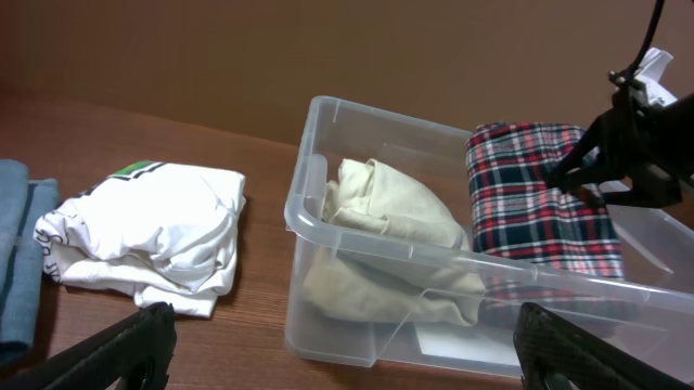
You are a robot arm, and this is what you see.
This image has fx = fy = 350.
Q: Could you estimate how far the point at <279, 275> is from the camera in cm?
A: around 34.3 cm
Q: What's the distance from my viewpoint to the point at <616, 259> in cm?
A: around 30.2 cm
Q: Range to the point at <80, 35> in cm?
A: around 51.1 cm
